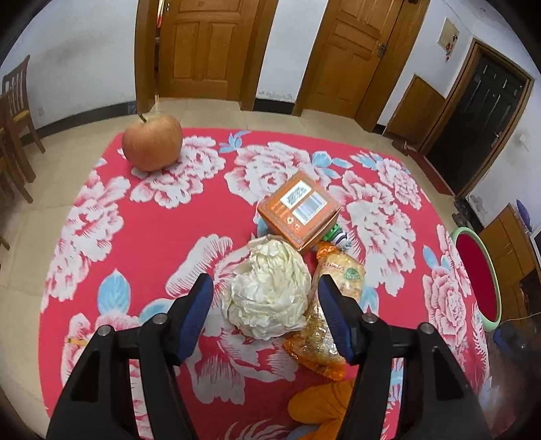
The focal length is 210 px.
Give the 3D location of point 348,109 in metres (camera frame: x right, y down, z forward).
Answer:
(0.899, -1.275, 1.938)

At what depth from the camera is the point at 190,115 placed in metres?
1.368

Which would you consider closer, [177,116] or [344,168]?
[344,168]

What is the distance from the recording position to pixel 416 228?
9.76 inches

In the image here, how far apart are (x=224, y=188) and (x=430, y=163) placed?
9.759 feet

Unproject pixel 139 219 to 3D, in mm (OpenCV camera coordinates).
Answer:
(-121, -4, 169)

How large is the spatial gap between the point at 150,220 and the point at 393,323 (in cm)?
24.9

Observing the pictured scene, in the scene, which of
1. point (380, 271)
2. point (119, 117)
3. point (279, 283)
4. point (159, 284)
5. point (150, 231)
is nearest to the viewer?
point (279, 283)

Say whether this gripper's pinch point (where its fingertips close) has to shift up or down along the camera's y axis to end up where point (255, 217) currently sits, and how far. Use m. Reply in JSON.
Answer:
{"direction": "up", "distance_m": 0.041}

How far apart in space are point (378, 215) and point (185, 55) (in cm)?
191.8

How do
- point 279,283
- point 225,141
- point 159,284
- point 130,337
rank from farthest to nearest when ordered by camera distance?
point 225,141
point 159,284
point 279,283
point 130,337

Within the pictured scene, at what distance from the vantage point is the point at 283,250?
12.7cm

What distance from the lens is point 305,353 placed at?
0.121m

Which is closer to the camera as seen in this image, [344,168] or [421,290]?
[421,290]

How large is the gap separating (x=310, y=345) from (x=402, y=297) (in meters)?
0.123

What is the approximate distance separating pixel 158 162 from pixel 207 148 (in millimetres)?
78

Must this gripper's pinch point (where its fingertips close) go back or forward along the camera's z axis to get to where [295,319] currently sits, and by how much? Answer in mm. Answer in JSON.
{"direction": "back", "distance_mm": 22}

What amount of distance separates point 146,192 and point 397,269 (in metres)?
0.284

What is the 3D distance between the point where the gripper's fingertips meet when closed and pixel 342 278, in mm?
61

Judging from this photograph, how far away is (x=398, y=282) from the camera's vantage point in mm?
186

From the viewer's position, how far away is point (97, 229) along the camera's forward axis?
0.495 ft

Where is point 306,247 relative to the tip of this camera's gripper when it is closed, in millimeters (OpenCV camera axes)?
(27, -18, 12)

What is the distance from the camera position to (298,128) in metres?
1.532

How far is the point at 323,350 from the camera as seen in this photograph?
0.393 feet

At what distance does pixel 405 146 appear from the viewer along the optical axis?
1.843 metres

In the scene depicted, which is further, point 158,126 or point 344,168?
point 344,168

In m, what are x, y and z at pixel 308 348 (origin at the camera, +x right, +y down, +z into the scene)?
(0.027, 0.085, 0.122)
